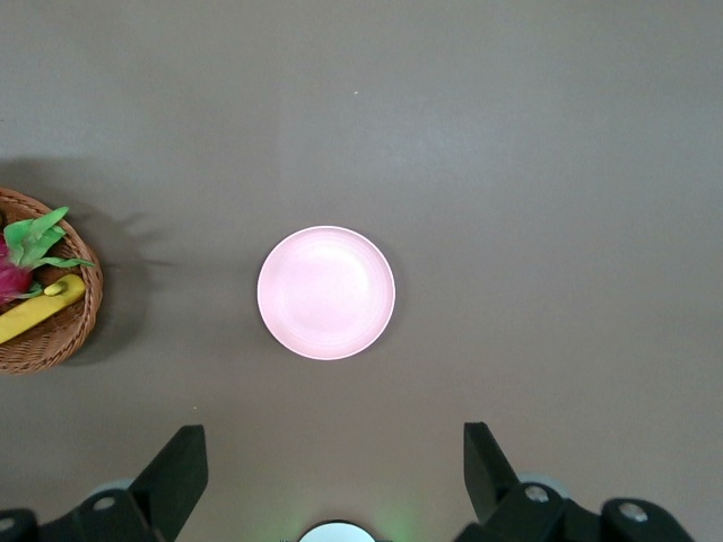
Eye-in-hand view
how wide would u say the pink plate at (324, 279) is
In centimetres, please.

Somewhere near 19.7 centimetres.

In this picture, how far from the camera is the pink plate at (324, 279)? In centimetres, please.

64.3 centimetres, roughly.

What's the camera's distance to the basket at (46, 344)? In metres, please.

I'd say 0.612 metres.

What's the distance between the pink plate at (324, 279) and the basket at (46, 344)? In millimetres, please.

It's about 403 millimetres.

